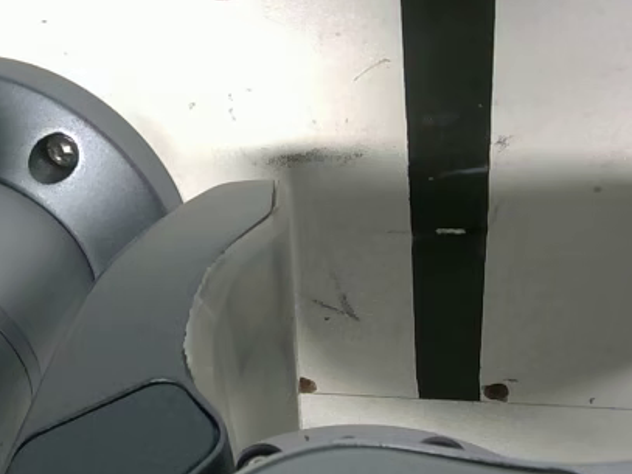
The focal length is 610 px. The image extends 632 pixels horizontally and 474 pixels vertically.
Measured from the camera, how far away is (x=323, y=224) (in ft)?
0.56

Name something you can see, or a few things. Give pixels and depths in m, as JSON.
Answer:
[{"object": "thin black tape strip", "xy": [447, 132], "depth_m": 0.151}]

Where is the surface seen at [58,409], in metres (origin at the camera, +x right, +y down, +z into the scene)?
(-0.031, 0.021, 0.071)

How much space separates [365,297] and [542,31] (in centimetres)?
8.8

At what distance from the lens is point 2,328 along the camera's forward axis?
12.9 cm

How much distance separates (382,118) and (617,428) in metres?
0.13

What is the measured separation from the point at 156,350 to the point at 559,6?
0.11 metres

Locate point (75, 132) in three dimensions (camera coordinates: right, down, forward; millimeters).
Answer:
(-61, -26, 151)

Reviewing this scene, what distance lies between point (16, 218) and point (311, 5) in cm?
8.8

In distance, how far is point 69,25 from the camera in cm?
14.8

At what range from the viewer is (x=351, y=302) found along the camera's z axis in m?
0.19

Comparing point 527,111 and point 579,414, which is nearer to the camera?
point 527,111

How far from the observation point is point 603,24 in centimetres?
13.3

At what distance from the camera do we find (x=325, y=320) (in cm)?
19.3

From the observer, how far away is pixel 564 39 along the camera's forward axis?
135 mm

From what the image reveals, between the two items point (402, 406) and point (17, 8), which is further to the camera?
point (402, 406)

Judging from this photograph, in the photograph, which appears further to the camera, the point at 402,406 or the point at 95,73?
the point at 402,406

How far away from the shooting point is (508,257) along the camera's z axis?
17.0 centimetres
